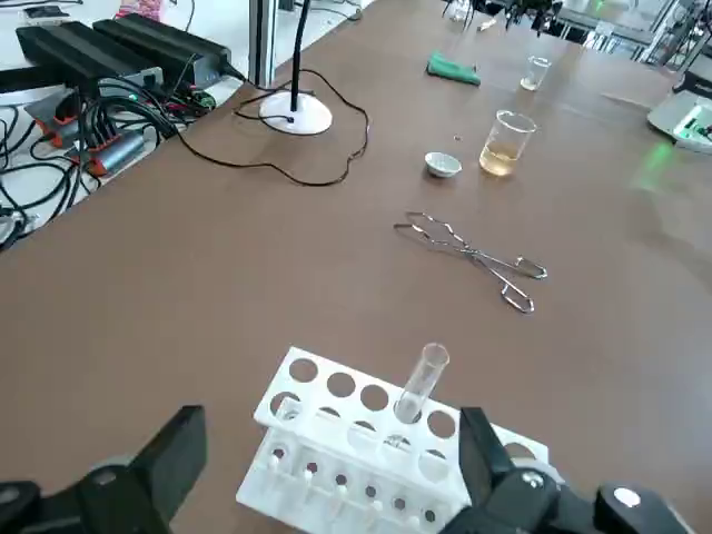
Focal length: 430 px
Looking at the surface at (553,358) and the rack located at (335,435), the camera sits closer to the rack located at (335,435).
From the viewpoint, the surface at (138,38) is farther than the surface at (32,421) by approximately 0.461 metres.
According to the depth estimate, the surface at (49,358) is 0.414 metres from the camera.
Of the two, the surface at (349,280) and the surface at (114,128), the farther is the surface at (114,128).
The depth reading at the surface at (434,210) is 0.708 metres.
